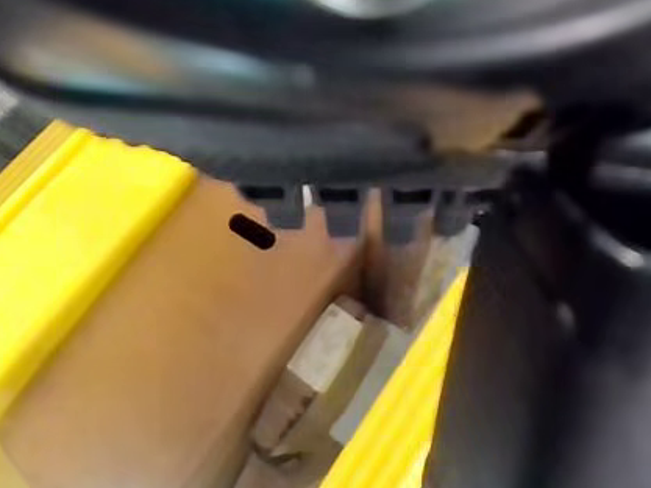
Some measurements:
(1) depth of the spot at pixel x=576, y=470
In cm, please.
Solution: approximately 4.1 cm
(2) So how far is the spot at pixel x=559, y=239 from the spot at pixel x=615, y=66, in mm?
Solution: approximately 17 mm
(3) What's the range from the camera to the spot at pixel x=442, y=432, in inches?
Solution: approximately 2.9 in
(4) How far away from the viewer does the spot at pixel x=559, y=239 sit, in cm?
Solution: approximately 4.3 cm
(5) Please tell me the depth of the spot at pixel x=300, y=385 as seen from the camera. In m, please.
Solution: approximately 0.530 m
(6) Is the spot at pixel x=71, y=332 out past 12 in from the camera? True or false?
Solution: true
